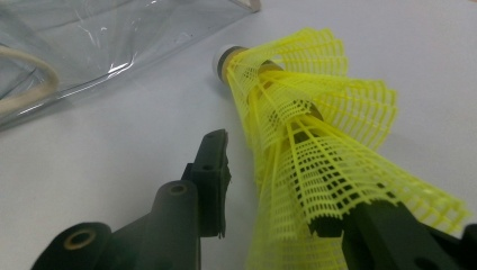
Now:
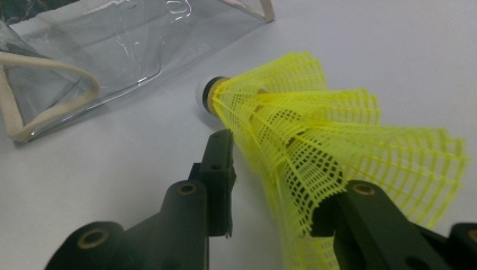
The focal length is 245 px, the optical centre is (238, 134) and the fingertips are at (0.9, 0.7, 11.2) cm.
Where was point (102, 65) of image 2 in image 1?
[63, 54]
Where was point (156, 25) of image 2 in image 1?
[128, 9]
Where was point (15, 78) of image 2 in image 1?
out of view
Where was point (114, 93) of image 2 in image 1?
[77, 86]
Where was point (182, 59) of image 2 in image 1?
[158, 48]
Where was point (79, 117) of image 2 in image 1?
[35, 113]
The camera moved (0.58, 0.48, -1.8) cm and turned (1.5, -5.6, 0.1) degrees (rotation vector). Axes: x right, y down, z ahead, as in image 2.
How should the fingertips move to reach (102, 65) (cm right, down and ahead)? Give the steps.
Match in image 1: (63, 54)
Lens distortion: small
Without the rotation = (63, 54) rotated by (-1.5, 5.6, -0.1) degrees = (98, 66)
Disparity in x = 98 - 102 = -4 px, too small to triangulate
Depth ≈ 23.1 cm
Right of the camera = (x - centre x) × depth / focal length = (102 - 238) × 23.1 / 245 = -12.8 cm
Down from the camera = (y - centre y) × depth / focal length = (65 - 134) × 23.1 / 245 = -6.5 cm
Offset = (right, down, depth) - fingertips = (-12.8, -6.5, 23.1) - (0.9, 0.7, 11.2) = (-13.7, -7.2, 11.9) cm
If I closed now, would that point be between the fingertips? no
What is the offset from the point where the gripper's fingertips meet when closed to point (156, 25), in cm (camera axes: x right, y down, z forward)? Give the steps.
Match in image 1: (128, 9)
Lens distortion: small
Without the rotation = (128, 9) rotated by (-1.5, 5.6, -0.1) degrees = (157, 22)
Disparity in y = 22 - 25 = -3 px, too small to triangulate
Depth ≈ 27.2 cm
Right of the camera = (x - centre x) × depth / focal length = (156 - 238) × 27.2 / 245 = -9.1 cm
Down from the camera = (y - centre y) × depth / focal length = (25 - 134) × 27.2 / 245 = -12.1 cm
Offset = (right, down, depth) - fingertips = (-9.1, -12.1, 27.2) - (0.9, 0.7, 11.2) = (-10.0, -12.8, 16.0) cm
If I closed now, would that point be between the fingertips? no
